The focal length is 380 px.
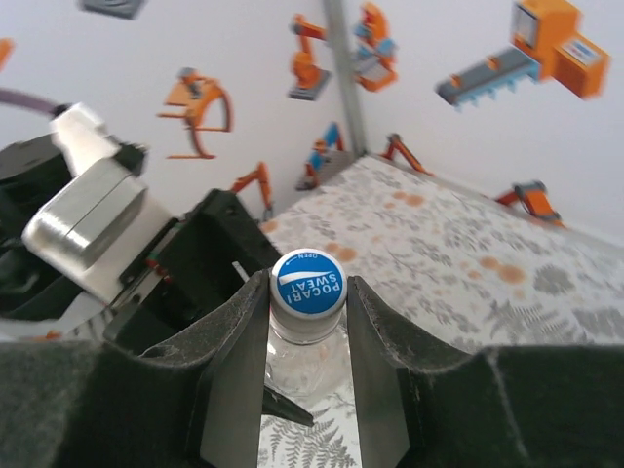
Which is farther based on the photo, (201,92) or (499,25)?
(201,92)

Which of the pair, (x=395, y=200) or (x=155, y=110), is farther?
(x=395, y=200)

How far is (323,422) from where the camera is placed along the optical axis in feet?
1.75

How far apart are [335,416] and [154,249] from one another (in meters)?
0.42

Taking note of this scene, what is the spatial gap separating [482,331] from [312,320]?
20.42 inches

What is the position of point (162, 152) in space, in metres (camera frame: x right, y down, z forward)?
(-0.300, -0.158, 0.757)

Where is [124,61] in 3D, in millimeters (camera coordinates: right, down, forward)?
(-325, -292, 651)

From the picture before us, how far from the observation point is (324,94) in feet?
3.06

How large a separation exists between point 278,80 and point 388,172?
0.33 metres

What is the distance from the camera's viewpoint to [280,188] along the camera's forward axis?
97.5 cm

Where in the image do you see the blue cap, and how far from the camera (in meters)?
[308, 284], 0.138 meters

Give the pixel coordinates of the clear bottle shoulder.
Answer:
(302, 367)

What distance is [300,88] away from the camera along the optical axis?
88.6 centimetres

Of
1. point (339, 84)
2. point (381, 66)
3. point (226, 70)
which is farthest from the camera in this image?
point (339, 84)

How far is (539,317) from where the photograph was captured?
56.8 centimetres

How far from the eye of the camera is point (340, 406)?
0.54 m

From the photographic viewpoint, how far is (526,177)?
0.71 meters

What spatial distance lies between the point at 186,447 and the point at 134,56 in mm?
745

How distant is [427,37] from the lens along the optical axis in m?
0.71
